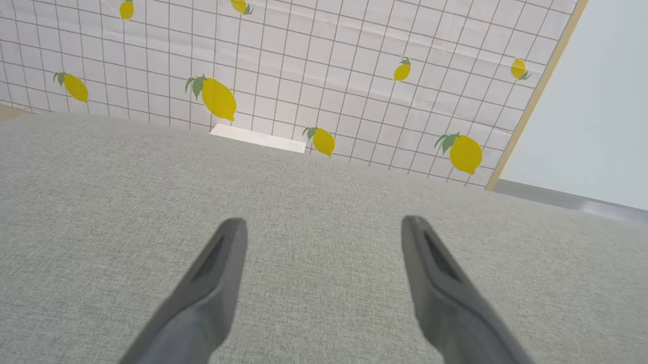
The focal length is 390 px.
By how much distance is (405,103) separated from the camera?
0.870 meters

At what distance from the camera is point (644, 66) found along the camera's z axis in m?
0.965

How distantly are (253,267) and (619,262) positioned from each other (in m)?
0.324

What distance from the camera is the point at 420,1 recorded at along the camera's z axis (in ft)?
2.532

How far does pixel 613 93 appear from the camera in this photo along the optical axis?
1002 mm

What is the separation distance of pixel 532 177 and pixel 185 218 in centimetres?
110.3

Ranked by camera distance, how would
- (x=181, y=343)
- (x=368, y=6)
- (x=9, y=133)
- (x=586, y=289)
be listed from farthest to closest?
(x=368, y=6), (x=9, y=133), (x=586, y=289), (x=181, y=343)

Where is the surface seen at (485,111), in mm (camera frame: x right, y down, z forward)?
(352, -154, 871)

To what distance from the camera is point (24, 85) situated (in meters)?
0.886

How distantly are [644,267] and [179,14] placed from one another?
0.847m

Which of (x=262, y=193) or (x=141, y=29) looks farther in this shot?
(x=141, y=29)

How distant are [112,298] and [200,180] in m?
0.132

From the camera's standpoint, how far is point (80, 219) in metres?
0.249

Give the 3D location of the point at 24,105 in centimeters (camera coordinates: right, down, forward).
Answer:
(-72.4, -18.8, 90.8)

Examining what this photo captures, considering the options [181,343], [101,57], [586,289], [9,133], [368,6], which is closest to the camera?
[181,343]

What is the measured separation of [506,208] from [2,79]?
1.094 metres

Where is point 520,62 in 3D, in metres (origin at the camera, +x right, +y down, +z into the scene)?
(0.401, -0.244, 0.819)

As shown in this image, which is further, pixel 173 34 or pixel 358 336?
pixel 173 34

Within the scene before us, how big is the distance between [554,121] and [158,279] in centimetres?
110.5

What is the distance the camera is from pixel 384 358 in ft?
0.668

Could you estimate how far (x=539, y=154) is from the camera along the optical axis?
3.586ft

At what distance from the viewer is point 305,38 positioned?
0.812 m

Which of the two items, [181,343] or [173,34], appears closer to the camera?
[181,343]
